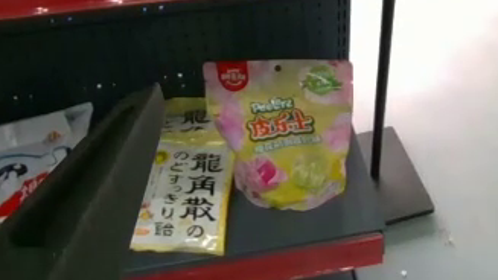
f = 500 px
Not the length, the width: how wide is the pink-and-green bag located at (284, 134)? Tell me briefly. Roughly 158 mm.
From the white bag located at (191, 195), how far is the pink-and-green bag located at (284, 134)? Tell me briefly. approx 159 mm
